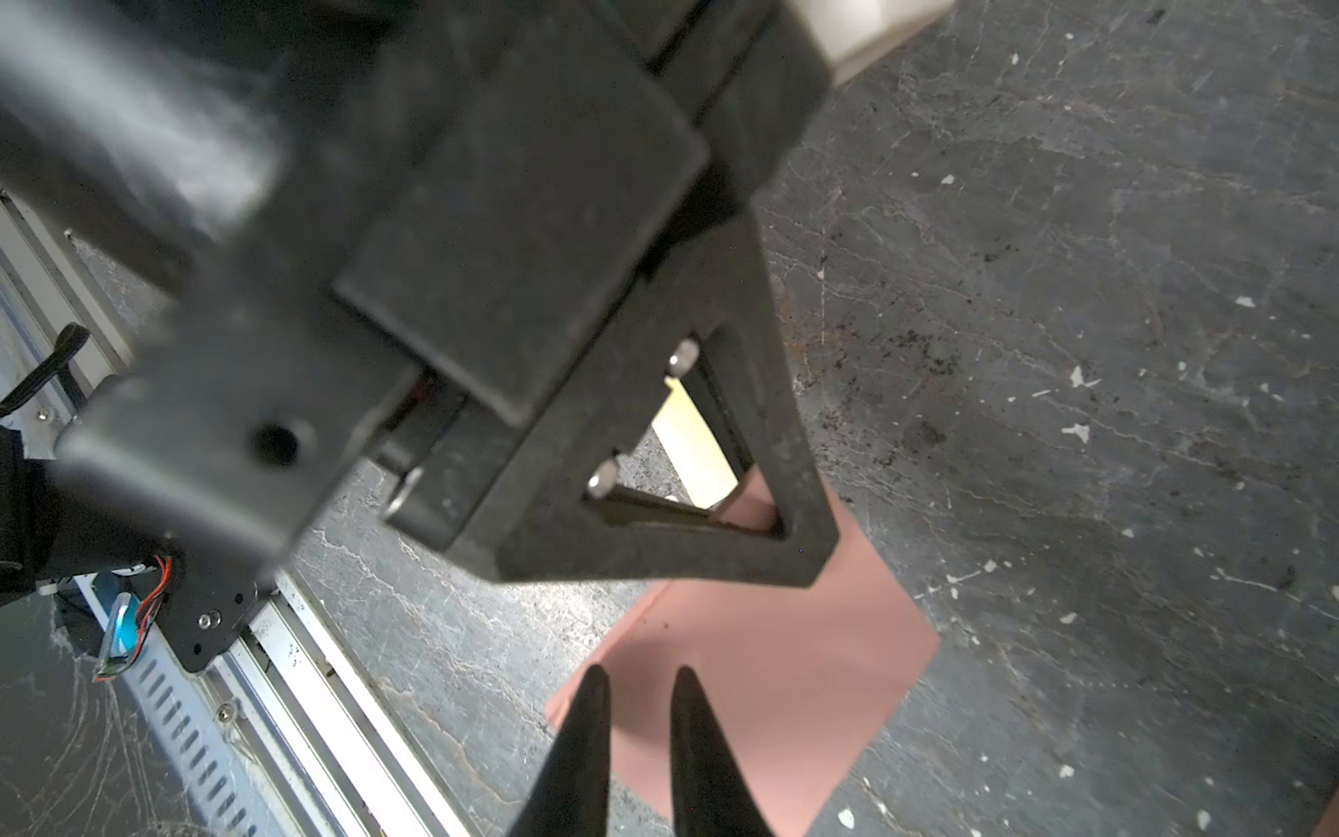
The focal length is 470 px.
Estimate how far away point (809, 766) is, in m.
0.116
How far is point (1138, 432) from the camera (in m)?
0.219
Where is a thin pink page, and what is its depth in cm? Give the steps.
Location: (811, 660)
Opposite edges: (625, 783), (902, 588)
Span in pixels = √((902 - 625)² + (783 - 588)²) = 339 px
Real span ≈ 7.9 cm
Distance from the camera = focal length × real span / span in pixels = 470 × 7.9 / 339 = 11.0 cm
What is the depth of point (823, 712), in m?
0.115
